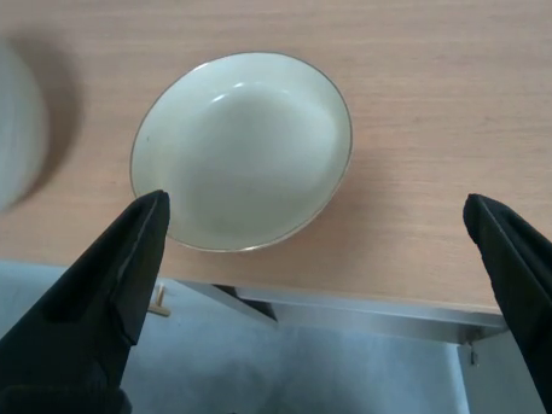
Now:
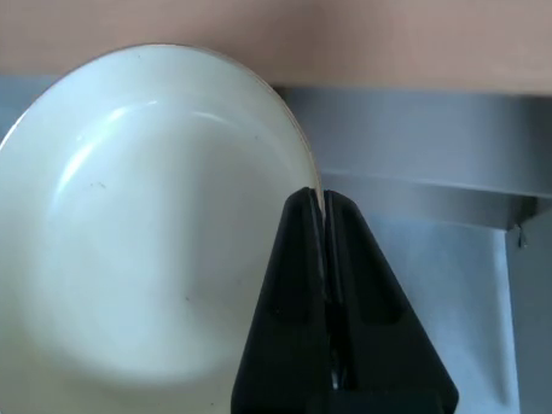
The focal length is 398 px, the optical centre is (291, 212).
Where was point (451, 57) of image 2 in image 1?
[414, 277]
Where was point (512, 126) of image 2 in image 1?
hidden
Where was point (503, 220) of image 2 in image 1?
[455, 338]
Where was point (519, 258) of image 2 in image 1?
[474, 377]
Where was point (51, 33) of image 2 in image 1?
[43, 220]
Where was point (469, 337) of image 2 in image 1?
out of view
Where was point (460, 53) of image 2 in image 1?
[421, 275]
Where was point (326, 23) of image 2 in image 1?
[307, 238]
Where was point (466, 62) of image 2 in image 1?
[427, 282]
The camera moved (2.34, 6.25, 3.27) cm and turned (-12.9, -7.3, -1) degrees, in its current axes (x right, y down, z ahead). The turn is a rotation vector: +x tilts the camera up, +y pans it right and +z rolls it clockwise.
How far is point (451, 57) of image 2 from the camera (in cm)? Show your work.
In image 1: (414, 277)
Lens distortion: small
With the camera's turn undone = (414, 277) rotated by (12.9, 7.3, 1) degrees = (470, 190)
Parallax in y = 190 - 57 = 133 px
Pixels from centre = 190 - 212 = -22 px
Depth = (focal length * move down - pixels from centre * move ahead) / parallax = (398 * 6.25 - (-22) * 3.27) / 133 = (2487.5 - (-71.94)) / 133 = 2559.44 / 133 = 19.2 cm
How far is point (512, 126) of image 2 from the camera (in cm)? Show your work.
In image 1: hidden, so can't triangulate
Depth by eye ~ 49.1 cm
